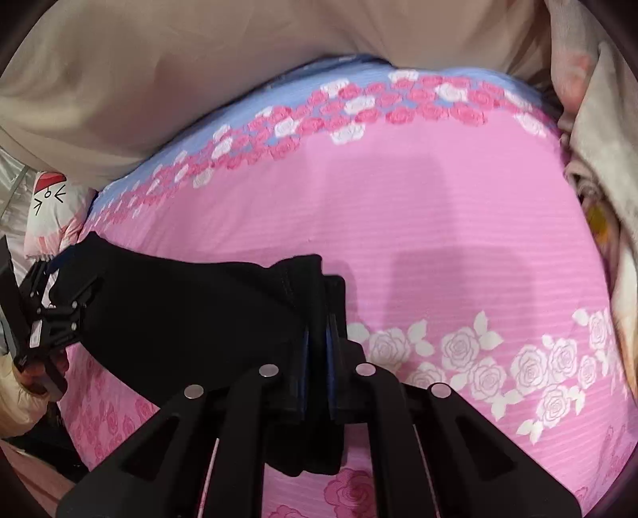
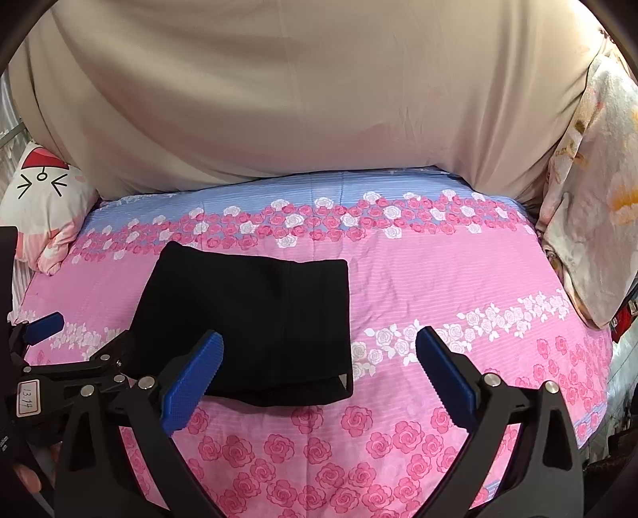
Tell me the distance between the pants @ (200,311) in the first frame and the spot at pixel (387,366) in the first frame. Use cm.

My estimate is 13.2 centimetres.

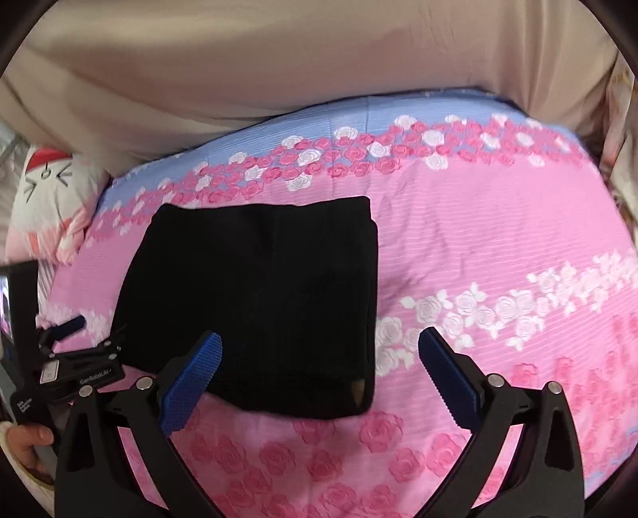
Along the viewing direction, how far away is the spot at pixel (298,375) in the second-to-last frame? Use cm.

It's 21.3 centimetres away.

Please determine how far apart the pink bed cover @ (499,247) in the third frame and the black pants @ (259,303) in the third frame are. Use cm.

Roughly 23.4 centimetres.

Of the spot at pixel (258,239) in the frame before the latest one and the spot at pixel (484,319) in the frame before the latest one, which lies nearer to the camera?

It looks like the spot at pixel (484,319) in the frame before the latest one is nearer.

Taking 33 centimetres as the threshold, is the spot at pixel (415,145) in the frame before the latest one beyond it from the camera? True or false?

True

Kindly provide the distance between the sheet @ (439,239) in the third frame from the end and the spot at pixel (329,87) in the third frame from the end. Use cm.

About 24.1 centimetres.

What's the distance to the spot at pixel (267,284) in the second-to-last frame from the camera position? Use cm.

Somewhere near 28.3 centimetres.

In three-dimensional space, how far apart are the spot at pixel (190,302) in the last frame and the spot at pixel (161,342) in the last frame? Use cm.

Somewhere around 5.0 centimetres.

